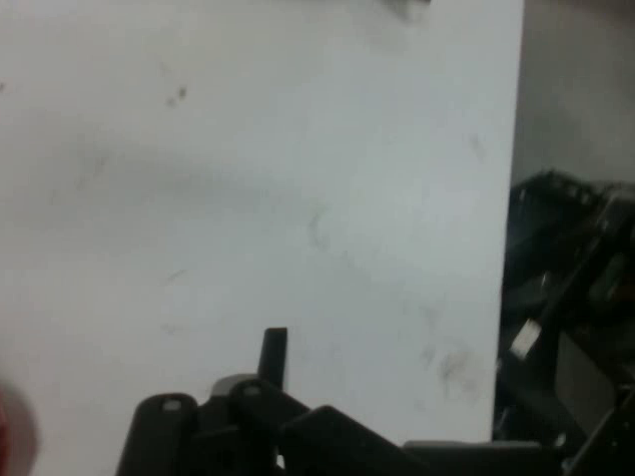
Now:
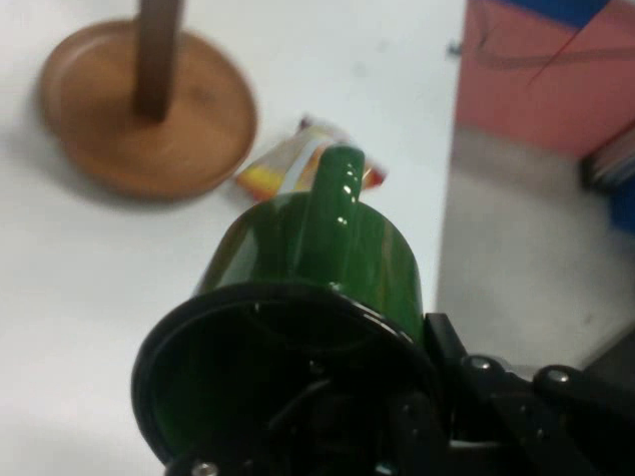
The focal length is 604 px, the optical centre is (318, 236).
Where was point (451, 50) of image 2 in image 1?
out of view
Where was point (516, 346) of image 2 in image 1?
[593, 161]
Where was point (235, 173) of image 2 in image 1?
out of view
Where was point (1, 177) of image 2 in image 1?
out of view
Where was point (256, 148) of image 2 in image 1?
out of view
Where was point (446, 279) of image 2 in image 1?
[522, 104]
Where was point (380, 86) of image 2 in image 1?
out of view
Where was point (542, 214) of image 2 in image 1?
[617, 36]
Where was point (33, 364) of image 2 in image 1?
[219, 101]
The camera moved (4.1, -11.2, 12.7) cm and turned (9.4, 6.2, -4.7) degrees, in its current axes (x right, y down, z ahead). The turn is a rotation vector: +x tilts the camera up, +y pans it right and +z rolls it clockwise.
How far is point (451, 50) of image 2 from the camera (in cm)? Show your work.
In image 1: out of view, so can't triangulate
Depth by eye ≈ 57.8 cm
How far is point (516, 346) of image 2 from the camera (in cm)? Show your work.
In image 1: (593, 161)
Lens distortion: small
With the camera's turn undone = (593, 161) rotated by (-9.4, -6.2, 4.7) degrees = (518, 281)
Shift in y = 281 - 346 = -65 px
Pixels from centre = 281 - 236 = 45 px
Depth = (focal length · move down - pixels from centre · move ahead) / shift = (604 · (-11.2) - 45 · 12.7) / (-65) = (-6764.8 - 571.5) / (-65) = -7336.3 / (-65) = 112.9 cm
